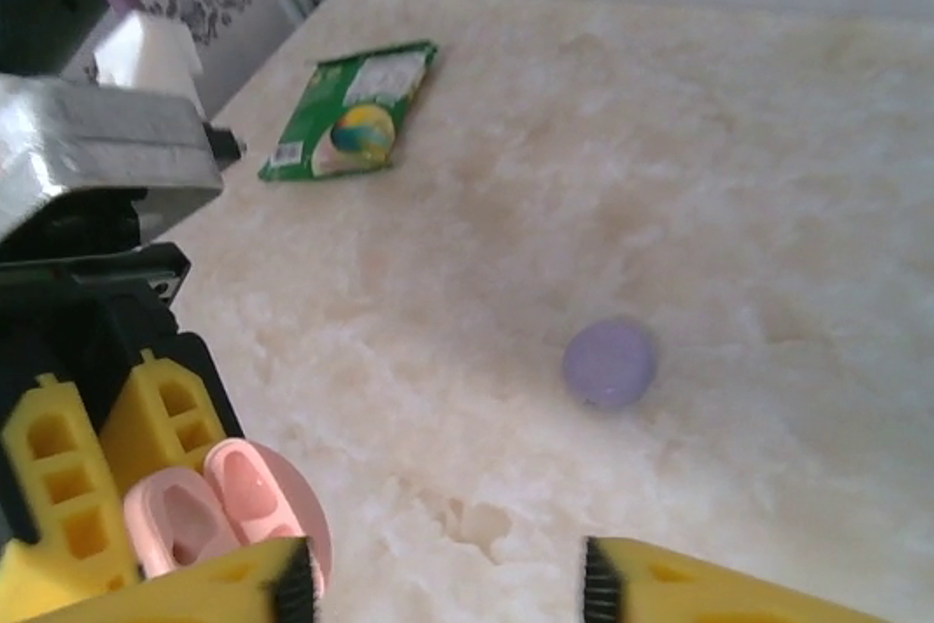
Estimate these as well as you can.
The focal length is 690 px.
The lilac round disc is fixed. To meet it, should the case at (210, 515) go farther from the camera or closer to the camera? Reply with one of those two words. Farther
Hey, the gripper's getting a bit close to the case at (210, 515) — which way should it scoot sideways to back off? Right
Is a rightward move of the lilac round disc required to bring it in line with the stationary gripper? No
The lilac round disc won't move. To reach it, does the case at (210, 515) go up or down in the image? Up
